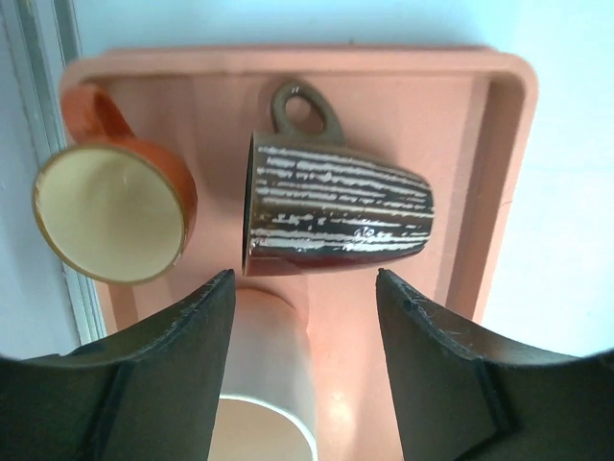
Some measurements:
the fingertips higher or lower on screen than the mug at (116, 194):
lower
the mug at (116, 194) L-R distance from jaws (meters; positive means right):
-0.083
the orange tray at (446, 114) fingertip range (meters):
0.120
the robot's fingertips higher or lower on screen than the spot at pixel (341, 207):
lower
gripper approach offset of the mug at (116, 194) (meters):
0.037
